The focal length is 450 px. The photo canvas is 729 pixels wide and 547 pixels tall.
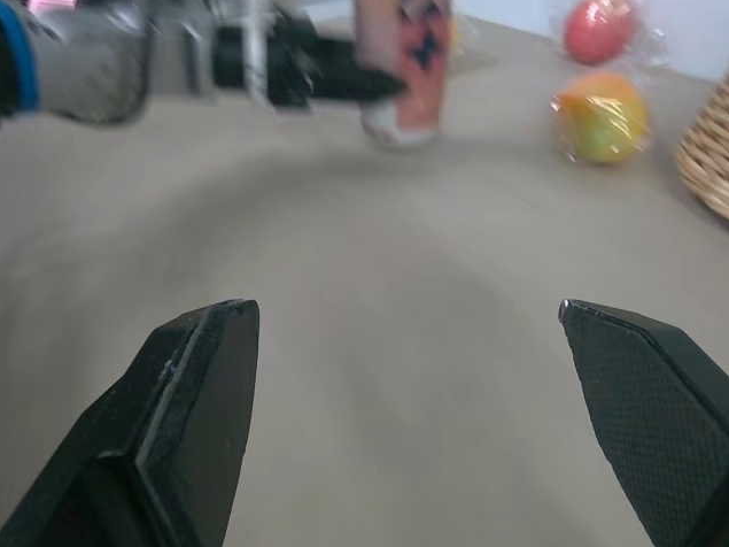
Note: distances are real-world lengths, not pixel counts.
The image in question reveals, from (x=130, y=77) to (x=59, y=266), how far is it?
4.75 inches

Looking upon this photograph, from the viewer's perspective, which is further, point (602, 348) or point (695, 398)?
point (602, 348)

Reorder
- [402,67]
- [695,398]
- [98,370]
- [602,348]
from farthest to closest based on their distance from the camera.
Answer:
[402,67]
[98,370]
[602,348]
[695,398]

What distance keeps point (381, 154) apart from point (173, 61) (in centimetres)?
16.2

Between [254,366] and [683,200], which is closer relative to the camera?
[254,366]

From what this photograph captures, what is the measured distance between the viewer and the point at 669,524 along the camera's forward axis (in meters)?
0.066

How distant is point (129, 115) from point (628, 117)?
33.4cm

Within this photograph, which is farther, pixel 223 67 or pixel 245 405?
pixel 223 67

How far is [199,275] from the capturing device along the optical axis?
0.264 meters

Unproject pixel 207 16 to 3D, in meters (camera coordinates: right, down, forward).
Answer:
(-0.095, -0.155, 0.270)

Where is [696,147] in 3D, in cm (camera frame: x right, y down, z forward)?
(22.5, -8.5, 30.2)

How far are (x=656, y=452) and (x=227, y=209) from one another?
0.289m

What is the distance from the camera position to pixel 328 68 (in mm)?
278

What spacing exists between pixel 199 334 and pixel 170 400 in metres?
0.014

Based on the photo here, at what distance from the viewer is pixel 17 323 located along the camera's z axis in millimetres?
241

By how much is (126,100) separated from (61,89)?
3.3cm

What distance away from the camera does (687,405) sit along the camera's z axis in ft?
0.206

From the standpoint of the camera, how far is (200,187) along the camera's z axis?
332 millimetres

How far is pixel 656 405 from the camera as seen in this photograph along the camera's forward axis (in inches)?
2.72

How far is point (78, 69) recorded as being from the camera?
0.798 ft

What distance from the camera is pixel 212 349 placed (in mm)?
71

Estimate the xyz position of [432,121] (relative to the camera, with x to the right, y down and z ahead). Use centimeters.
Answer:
(4.9, -10.9, 32.3)

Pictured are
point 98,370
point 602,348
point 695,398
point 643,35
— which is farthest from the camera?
point 643,35
